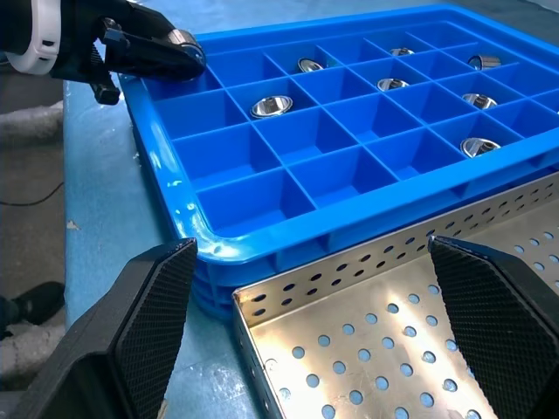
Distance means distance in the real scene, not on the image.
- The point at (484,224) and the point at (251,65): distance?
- 9.2 inches
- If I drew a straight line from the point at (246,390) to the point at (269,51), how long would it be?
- 11.0 inches
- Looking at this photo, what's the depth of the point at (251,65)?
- 12.6 inches
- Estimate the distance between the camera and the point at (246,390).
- 6.6 inches
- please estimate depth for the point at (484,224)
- 8.9 inches
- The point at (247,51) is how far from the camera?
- 12.2 inches
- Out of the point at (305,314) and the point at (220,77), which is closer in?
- the point at (305,314)
